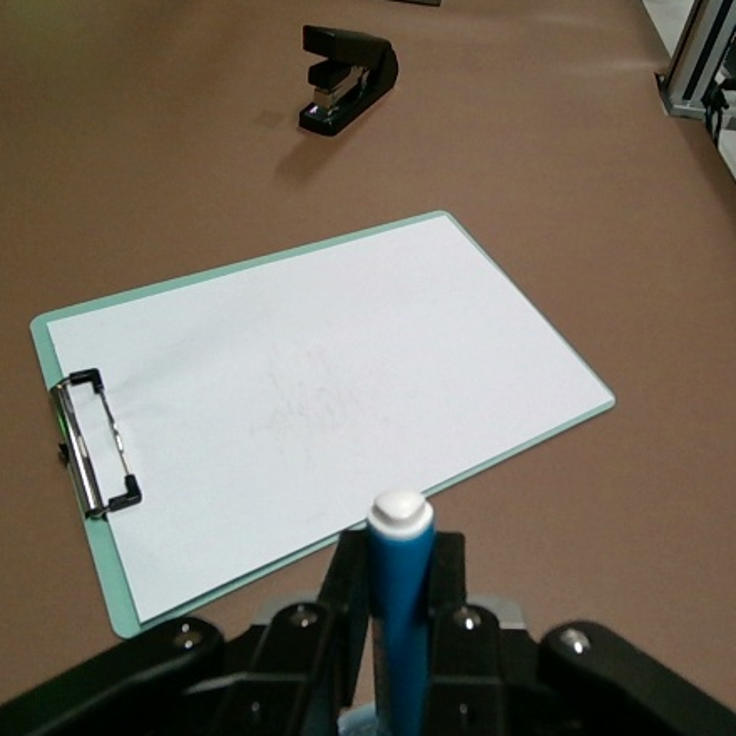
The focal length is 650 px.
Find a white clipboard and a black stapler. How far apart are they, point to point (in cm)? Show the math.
White clipboard: pixel (310, 395), depth ≈ 39.1 cm
Black stapler: pixel (348, 79), depth ≈ 60.2 cm
Offset across the image ≈ 27.7 cm
Depth offset = 60.2 − 39.1 = 21.1 cm
Distance = √(offset across the image² + depth offset²) = √(27.7² + 21.1²) = 34.8 cm
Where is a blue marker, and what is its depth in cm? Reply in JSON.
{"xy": [400, 596], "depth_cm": 14.1}
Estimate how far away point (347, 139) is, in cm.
59.4
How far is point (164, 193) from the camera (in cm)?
50.6
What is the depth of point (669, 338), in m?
0.476
